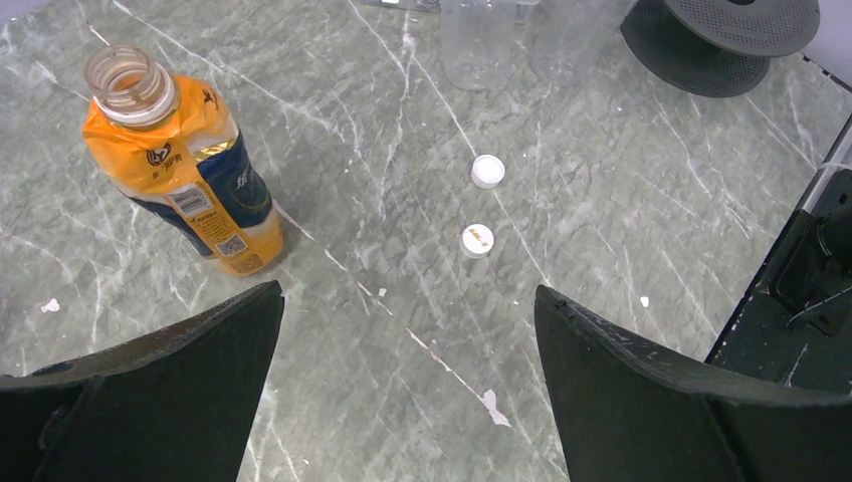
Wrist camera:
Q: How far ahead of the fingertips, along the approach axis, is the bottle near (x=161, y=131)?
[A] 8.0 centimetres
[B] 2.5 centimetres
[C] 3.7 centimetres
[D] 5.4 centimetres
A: [A] 8.0 centimetres
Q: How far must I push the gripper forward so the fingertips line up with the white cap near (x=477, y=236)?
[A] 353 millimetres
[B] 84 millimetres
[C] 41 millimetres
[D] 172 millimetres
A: [D] 172 millimetres
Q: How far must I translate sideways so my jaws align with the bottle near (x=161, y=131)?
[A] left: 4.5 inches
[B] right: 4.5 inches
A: [A] left: 4.5 inches
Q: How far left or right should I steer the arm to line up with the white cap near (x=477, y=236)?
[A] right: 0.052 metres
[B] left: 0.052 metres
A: [A] right: 0.052 metres
